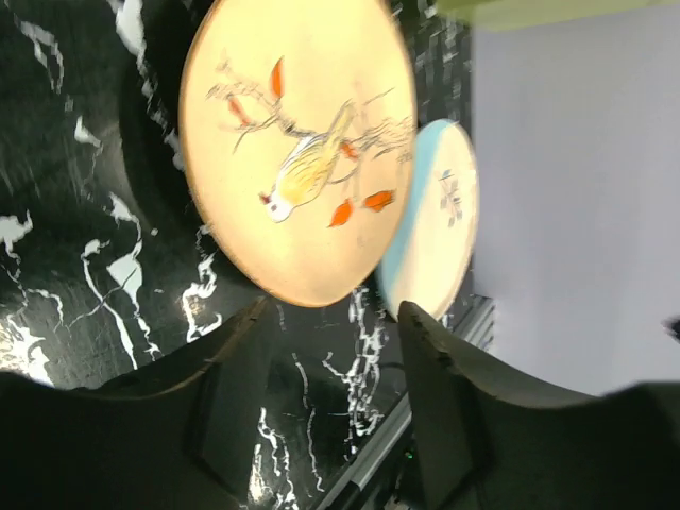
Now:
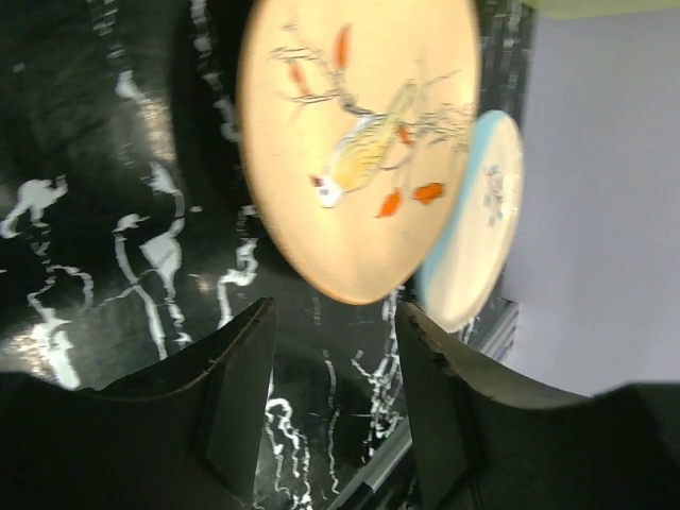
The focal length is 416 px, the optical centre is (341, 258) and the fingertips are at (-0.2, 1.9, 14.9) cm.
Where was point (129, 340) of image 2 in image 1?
[101, 352]
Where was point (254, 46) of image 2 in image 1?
[189, 88]
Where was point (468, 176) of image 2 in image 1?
[417, 182]
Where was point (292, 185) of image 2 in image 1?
[241, 204]
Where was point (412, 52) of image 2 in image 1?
[348, 76]
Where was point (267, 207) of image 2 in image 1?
[218, 226]
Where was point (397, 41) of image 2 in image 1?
[332, 68]
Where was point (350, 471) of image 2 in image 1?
[333, 469]
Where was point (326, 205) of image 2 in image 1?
[277, 220]
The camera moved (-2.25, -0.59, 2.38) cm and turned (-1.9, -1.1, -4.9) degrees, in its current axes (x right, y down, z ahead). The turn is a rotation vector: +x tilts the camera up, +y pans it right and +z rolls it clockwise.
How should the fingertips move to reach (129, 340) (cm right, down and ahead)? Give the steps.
Match in image 1: (101, 352)
Lens distortion: small
Without the rotation = (101, 352) rotated by (1.9, 1.1, 4.9) degrees = (107, 317)
Parallax in y = 317 - 340 = -23 px
Pixels from centre = 317 - 258 = 59 px
Depth = (focal length · move down - pixels from centre · move ahead) / parallax = (416 · (-0.59) - 59 · 2.38) / (-23) = (-245.44 - 140.42) / (-23) = -385.86 / (-23) = 16.8 cm
Right of the camera = (x - centre x) · depth / focal length = (129 - 341) · 16.8 / 416 = -8.6 cm
Down from the camera = (y - centre y) · depth / focal length = (340 - 258) · 16.8 / 416 = 3.3 cm
From the fingertips = (right, down, depth) - fingertips = (-8.6, 3.3, 16.8) - (-0.2, 1.9, 14.9) = (-8.4, 1.4, 1.9) cm
Between the fingers? no
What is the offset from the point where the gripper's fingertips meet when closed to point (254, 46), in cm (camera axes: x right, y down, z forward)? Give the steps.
Match in image 1: (189, 88)
Lens distortion: small
Without the rotation = (189, 88) rotated by (1.9, 1.1, 4.9) degrees = (212, 61)
Parallax in x = 212 - 254 = -42 px
Pixels from centre = 212 - 341 = -129 px
Depth = (focal length · move right - pixels from centre · move ahead) / parallax = (416 · (-2.25) - (-129) · 2.38) / (-42) = (-936 - (-307.02)) / (-42) = -628.98 / (-42) = 15.0 cm
Right of the camera ≈ -3.2 cm
Down from the camera ≈ -7.8 cm
From the fingertips = (right, down, depth) - fingertips = (-3.2, -7.8, 15.0) - (-0.2, 1.9, 14.9) = (-3.0, -9.7, 0.1) cm
Between the fingers? no
